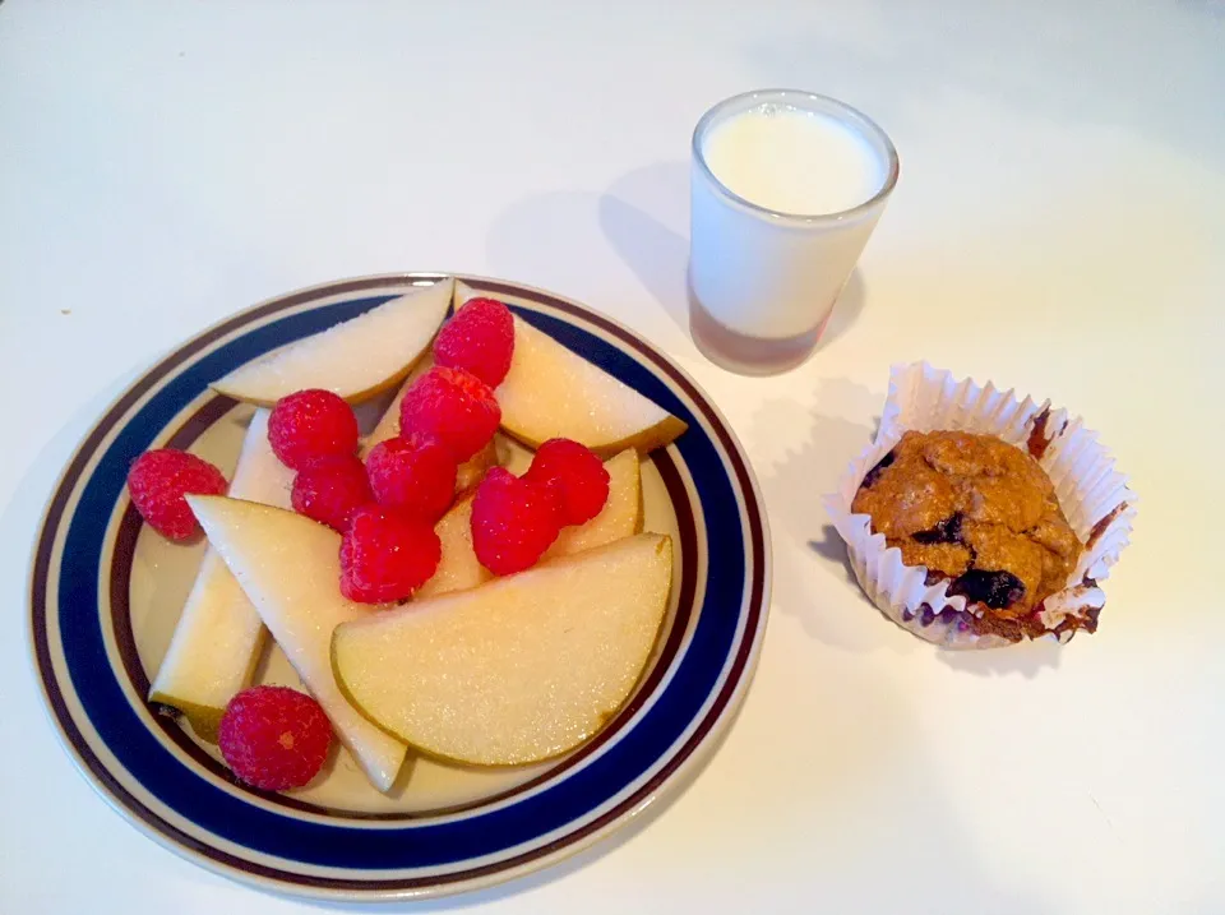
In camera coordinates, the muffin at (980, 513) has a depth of 26.8 centimeters.
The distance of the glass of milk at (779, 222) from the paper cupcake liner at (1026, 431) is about 8.8 centimeters.
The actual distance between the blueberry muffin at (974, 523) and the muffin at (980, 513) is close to 0.3 centimeters.
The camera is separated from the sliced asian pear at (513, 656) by 24.6 centimeters.
